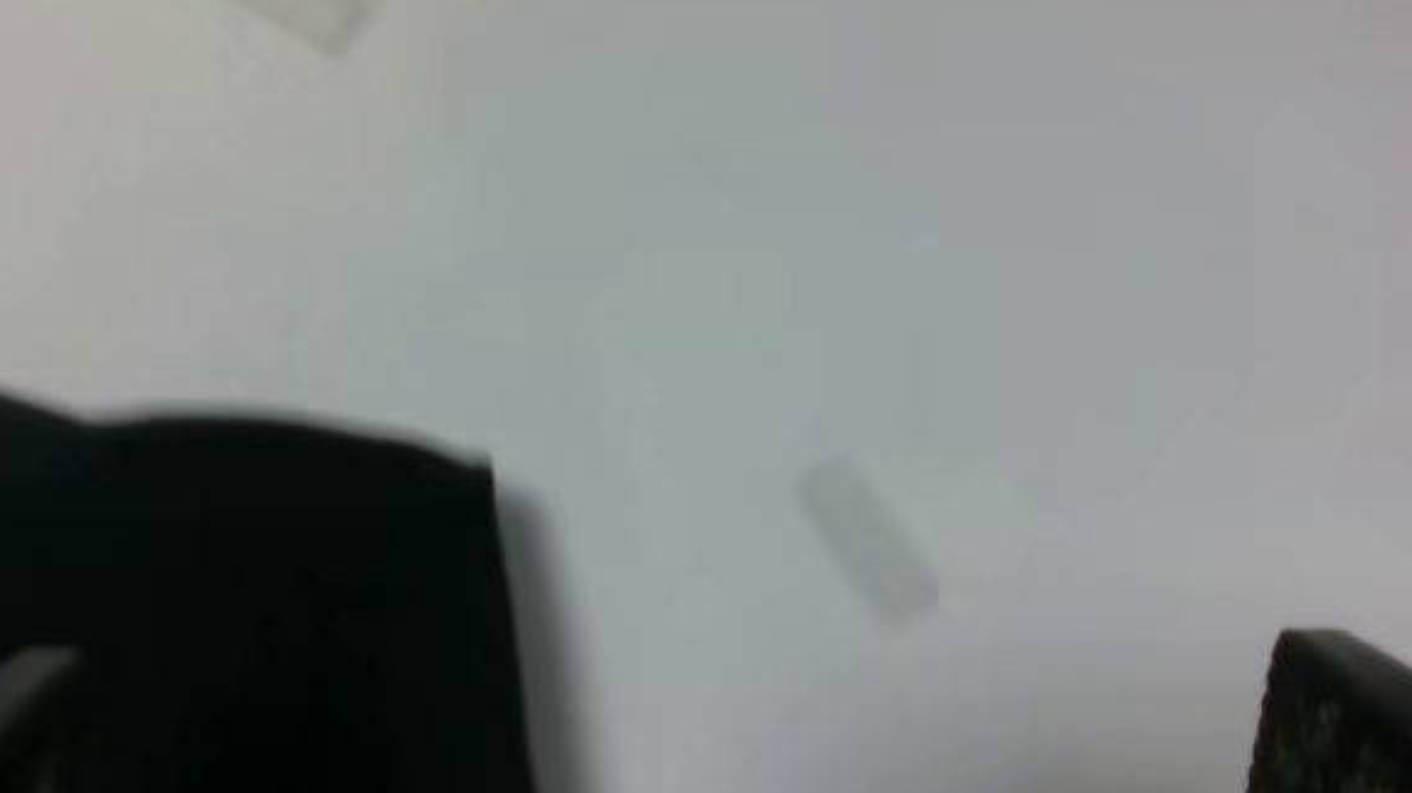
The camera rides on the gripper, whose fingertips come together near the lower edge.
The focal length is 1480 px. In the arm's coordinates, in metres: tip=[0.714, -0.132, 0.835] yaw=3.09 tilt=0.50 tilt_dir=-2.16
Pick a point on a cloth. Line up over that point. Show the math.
Cloth: at (282, 592)
Where the gripper would land: (507, 644)
Error right in the image: about -0.027 m
Error up in the image: about 0.008 m
Image right, in the arm's axes = (cos(yaw), sin(yaw)) = (cos(3.09), sin(3.09)) = (-0.999, 0.052)
Image up, in the arm's axes = (-sin(yaw), cos(yaw)) = (-0.052, -0.999)
Move = error right * image right + error up * image up = -0.027 * (-0.999, 0.052) + 0.008 * (-0.052, -0.999) = (0.027, -0.009) m
Target = tip + move = (0.714, -0.132) + (0.027, -0.009) = (0.741, -0.141) m
Length of the move = sqrt(0.027^2 + (-0.009)^2) = 0.028 m
Lined up before moving (within 0.02 m)? 0.028 >= 0.02, so no
